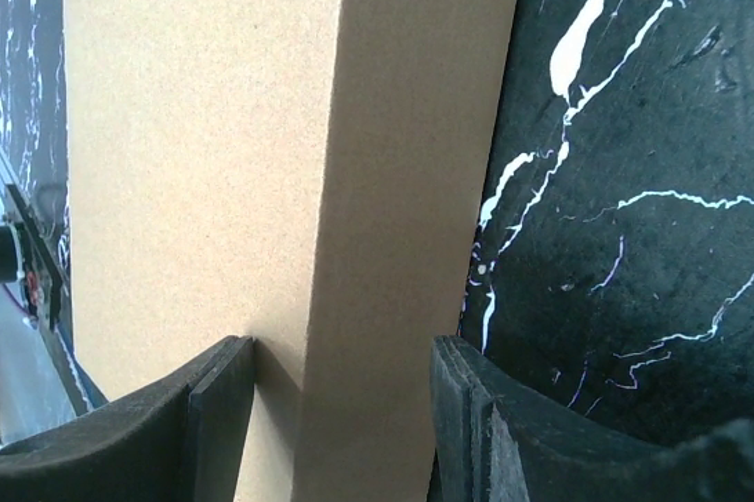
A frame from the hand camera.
Query: Given the gripper's current pointing direction, how far ahead of the fingertips is the cardboard at x=282, y=111?
Result: around 2.9 centimeters
Query: Is the cardboard at x=282, y=111 left or right of the gripper, and by how much?
Result: left by 1.2 centimeters
